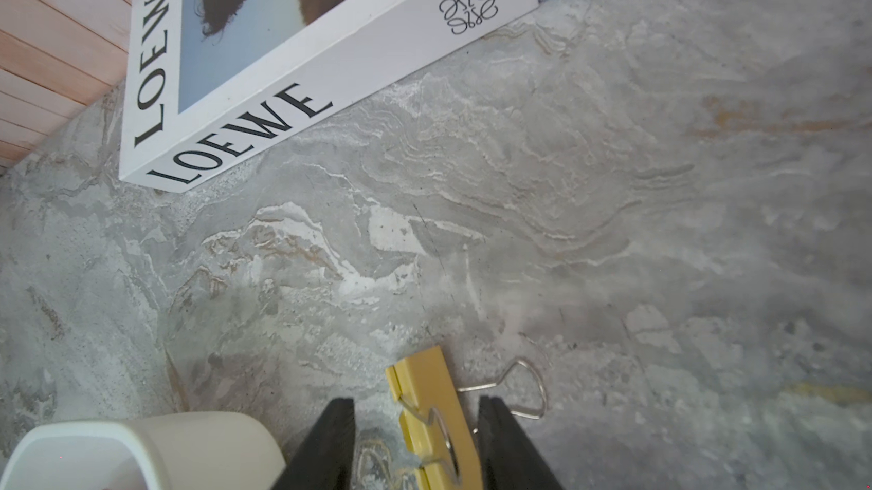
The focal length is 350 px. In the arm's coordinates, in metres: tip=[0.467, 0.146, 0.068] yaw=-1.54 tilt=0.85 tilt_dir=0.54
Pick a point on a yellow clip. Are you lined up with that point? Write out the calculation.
Yellow clip: at (445, 448)
Going straight down, the gripper lands at: (481, 384)
Offset right in the image: about -0.009 m
Offset up in the image: about -0.019 m
Image right, in the arm's axes = (cos(yaw), sin(yaw)) = (cos(-1.54), sin(-1.54)) = (0.031, -1.000)
Image up, in the arm's axes = (-sin(yaw), cos(yaw)) = (1.000, 0.031)
Move = offset right * image right + offset up * image up = -0.009 * (0.031, -1.000) + (-0.019) * (1.000, 0.031) = (-0.019, 0.008) m
Target = tip + move = (0.467, 0.146) + (-0.019, 0.008) = (0.448, 0.154) m
Length of the move = sqrt((-0.019)^2 + 0.008^2) = 0.021 m
Lined up (within 0.02 m)? 0.021 >= 0.02, so no
